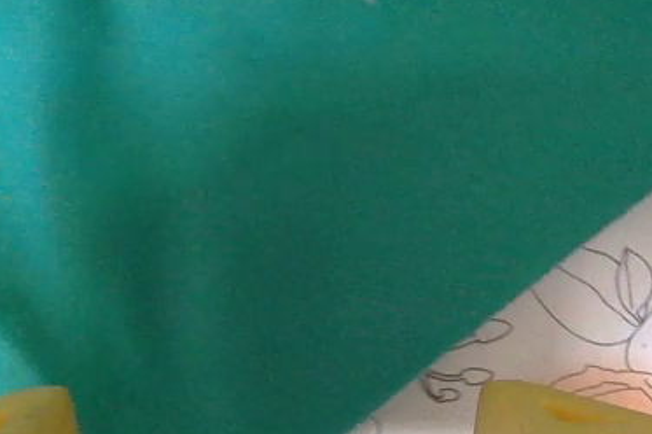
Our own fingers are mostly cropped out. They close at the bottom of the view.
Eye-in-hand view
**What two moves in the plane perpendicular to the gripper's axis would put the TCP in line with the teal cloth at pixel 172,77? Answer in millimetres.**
It's 15 millimetres left and 40 millimetres up in the gripper's frame.

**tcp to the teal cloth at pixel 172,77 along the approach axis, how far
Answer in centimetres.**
2.5 centimetres.

